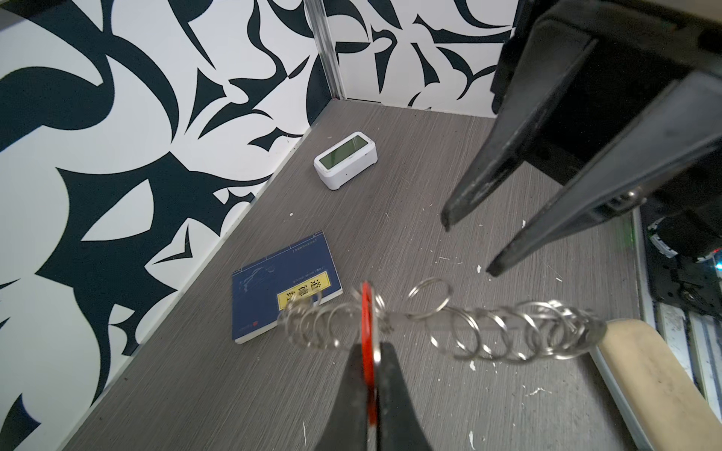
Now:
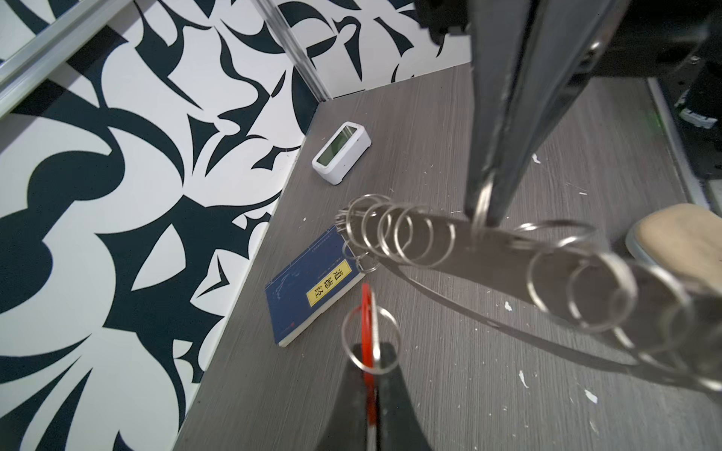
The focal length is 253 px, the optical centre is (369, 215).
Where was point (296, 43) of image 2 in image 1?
[327, 33]
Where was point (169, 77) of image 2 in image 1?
[190, 23]
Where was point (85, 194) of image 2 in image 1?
[57, 121]
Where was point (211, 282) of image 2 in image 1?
[173, 251]
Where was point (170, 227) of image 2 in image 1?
[145, 182]
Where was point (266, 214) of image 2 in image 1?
[250, 195]
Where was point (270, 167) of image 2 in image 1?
[267, 147]
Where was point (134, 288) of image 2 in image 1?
[85, 238]
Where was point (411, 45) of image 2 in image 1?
[437, 80]
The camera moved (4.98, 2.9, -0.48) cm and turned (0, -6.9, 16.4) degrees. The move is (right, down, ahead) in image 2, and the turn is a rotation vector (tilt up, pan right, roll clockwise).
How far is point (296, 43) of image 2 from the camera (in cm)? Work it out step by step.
In image 1: (327, 33)
Lens distortion: small, but non-square pixels can throw off triangulation
Estimated depth ≈ 71.6 cm
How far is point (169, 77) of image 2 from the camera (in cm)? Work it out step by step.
In image 1: (190, 23)
Lens distortion: small, but non-square pixels can throw off triangulation
Estimated depth ≈ 47.5 cm
